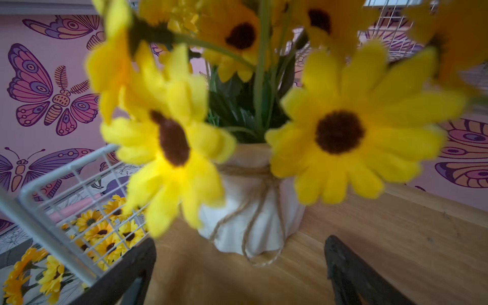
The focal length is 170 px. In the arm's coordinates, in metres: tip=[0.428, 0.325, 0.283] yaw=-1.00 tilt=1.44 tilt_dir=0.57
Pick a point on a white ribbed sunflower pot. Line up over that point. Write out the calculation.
White ribbed sunflower pot: at (251, 155)
Spot straight below the gripper: (240, 247)
Error right in the image: about 0.005 m
Error up in the image: about 0.008 m
Image right, in the arm's axes = (cos(yaw), sin(yaw)) = (cos(-1.00), sin(-1.00)) = (0.540, -0.841)
Image up, in the arm's axes = (-sin(yaw), cos(yaw)) = (0.841, 0.540)
Move = error right * image right + error up * image up = 0.005 * (0.540, -0.841) + 0.008 * (0.841, 0.540) = (0.009, 0.000) m
Goal = tip + move = (0.428, 0.325) + (0.009, 0.000) = (0.437, 0.325) m
Length of the move = sqrt(0.009^2 + 0.000^2) = 0.009 m
Lined up already (within 0.02 m)? 0.009 < 0.02, so yes
